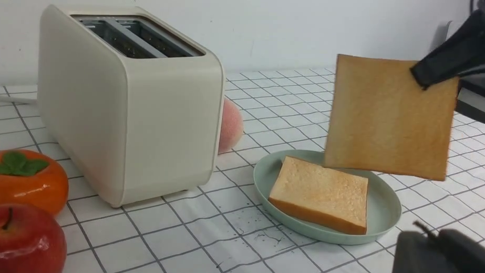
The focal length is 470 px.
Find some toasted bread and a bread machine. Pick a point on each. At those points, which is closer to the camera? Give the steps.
Toasted bread: pixel (319, 194), depth ≈ 55.5 cm
Bread machine: pixel (132, 79), depth ≈ 42.4 cm
Comparison: 42.4 < 55.5
Closer: bread machine
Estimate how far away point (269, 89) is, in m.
0.95
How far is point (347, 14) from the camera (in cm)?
111.2
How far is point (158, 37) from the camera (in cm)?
53.9
